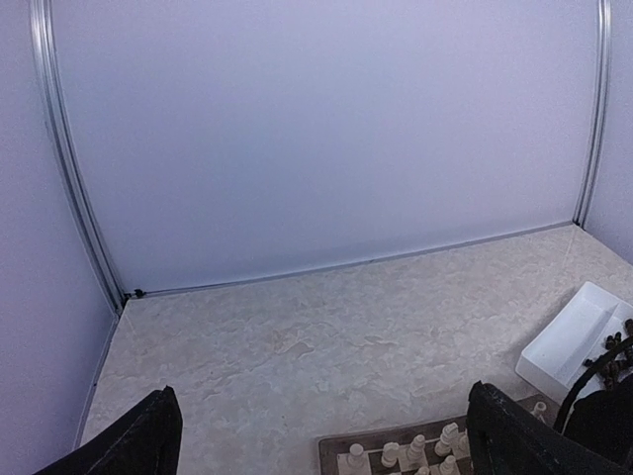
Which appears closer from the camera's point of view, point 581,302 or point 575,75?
point 581,302

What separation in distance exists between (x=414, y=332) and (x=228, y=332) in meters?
0.298

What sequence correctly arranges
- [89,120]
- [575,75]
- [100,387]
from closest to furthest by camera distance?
[100,387] → [89,120] → [575,75]

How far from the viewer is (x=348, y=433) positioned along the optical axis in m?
0.367

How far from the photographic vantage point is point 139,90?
1.606ft

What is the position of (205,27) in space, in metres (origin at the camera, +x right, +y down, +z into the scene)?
(-0.178, -0.334, 0.466)

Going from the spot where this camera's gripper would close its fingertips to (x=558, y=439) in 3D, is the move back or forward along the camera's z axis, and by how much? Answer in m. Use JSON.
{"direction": "back", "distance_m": 0.039}

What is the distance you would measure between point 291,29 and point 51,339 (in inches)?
24.05

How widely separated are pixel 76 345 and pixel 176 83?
0.466 metres

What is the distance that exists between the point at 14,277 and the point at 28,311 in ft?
0.170

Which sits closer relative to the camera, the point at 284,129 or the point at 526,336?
the point at 526,336

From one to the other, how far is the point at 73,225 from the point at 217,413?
1.375 feet

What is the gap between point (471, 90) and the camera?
597 millimetres

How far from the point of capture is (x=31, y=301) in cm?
37.0

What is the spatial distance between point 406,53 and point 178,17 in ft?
1.280

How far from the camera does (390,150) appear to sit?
0.628 meters

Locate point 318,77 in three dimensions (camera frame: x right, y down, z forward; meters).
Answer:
(0.002, -0.267, 0.542)

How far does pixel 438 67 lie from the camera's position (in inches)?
22.33

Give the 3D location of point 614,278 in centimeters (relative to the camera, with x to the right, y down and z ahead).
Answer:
(63.9, 8.8, 55.7)

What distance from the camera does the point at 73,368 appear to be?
0.441 metres

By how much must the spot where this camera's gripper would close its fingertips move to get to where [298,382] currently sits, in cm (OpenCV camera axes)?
(-2.8, 14.7, 35.7)

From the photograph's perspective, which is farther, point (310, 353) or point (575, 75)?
point (575, 75)

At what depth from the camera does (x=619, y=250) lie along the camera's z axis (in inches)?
26.94

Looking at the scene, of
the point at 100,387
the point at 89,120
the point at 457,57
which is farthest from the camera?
the point at 457,57

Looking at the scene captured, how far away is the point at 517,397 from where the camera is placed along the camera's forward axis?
15.01 inches

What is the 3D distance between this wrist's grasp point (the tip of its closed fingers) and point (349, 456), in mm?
292

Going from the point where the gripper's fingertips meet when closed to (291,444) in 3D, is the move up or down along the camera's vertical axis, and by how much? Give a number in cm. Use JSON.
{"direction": "down", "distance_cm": 19.5}
